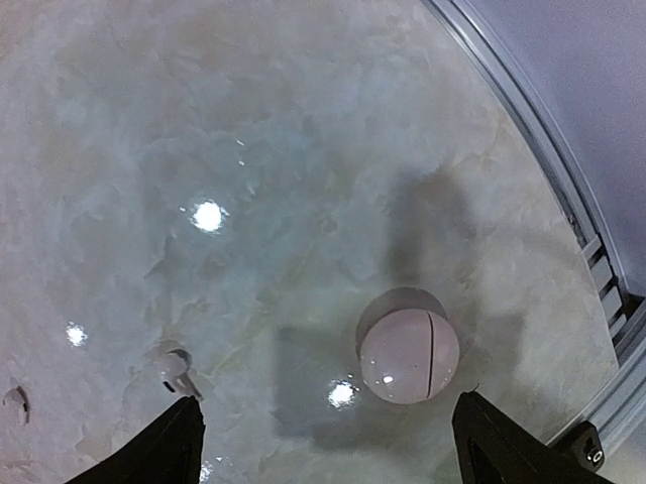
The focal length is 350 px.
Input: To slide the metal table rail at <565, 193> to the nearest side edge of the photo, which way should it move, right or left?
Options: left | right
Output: right
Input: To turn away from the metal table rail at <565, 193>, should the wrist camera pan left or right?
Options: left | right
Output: left
